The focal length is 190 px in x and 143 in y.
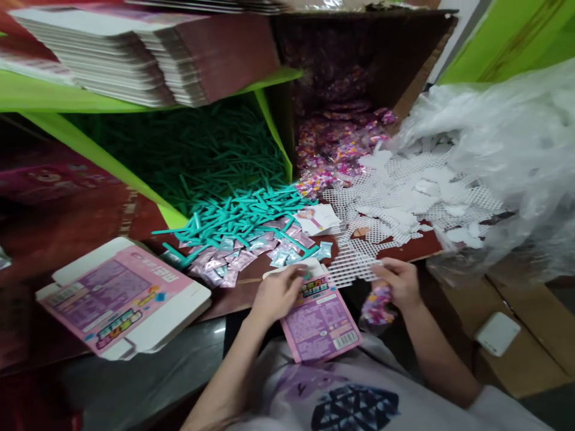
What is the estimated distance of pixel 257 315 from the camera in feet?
1.024

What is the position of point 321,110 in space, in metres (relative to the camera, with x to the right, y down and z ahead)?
(0.124, -0.491, 0.658)

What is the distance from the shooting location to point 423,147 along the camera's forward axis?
0.520 metres

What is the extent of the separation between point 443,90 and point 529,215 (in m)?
0.420

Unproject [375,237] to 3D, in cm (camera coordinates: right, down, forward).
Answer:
(23.4, 7.8, 46.7)

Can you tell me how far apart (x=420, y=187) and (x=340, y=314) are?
1.492ft

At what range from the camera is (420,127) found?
403 mm

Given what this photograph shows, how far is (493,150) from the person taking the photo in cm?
31.2

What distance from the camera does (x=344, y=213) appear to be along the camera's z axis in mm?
519

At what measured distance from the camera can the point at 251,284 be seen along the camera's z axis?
0.458 meters

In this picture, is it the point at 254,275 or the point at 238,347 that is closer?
the point at 238,347

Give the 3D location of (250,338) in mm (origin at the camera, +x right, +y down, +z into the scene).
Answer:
(-51, 241, 300)

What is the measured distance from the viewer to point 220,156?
0.652 metres

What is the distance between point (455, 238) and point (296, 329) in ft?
1.610

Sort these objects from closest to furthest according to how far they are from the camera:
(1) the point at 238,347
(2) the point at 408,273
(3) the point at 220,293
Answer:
1. (2) the point at 408,273
2. (1) the point at 238,347
3. (3) the point at 220,293

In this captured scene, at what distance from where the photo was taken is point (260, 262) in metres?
0.481

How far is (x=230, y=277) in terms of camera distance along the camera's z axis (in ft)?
1.529

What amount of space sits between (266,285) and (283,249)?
0.156 meters

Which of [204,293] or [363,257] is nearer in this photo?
[363,257]

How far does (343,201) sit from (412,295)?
34.6cm

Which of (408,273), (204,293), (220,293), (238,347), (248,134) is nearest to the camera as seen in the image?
(408,273)

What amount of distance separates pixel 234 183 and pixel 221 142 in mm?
178

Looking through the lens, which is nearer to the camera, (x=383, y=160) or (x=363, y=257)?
(x=363, y=257)
